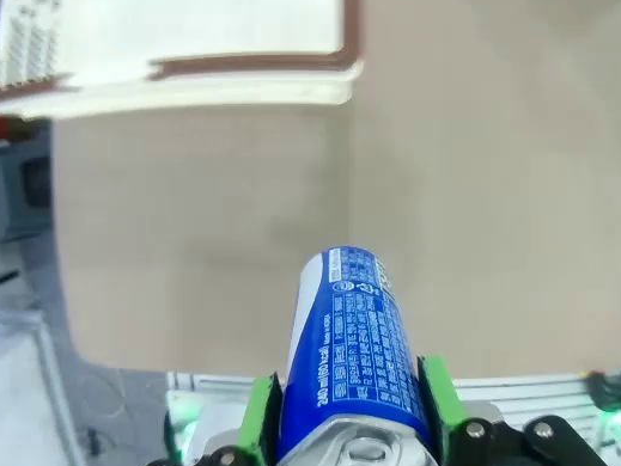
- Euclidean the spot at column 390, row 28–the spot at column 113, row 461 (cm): 175.6
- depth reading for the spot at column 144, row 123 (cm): 46.2
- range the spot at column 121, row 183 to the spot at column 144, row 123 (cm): 7.3
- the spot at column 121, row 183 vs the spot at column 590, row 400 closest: spot at column 121, row 183
